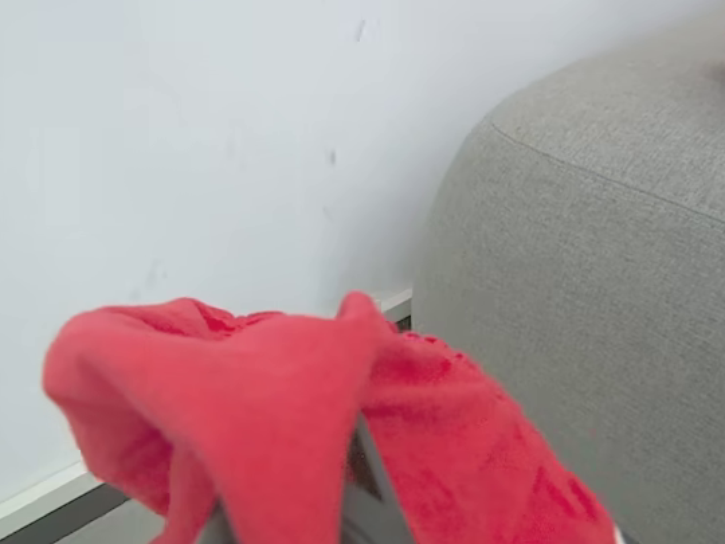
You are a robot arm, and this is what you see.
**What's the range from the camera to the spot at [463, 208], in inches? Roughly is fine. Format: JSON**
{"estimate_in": 18}

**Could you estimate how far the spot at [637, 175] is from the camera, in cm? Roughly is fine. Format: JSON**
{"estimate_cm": 40}

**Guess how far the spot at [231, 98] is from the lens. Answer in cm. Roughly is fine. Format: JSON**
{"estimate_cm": 48}

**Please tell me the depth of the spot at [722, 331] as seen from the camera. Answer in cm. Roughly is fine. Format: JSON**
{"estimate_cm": 36}

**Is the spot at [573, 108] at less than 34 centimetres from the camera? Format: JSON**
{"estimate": false}

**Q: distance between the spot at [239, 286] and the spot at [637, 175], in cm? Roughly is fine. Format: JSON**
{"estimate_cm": 31}

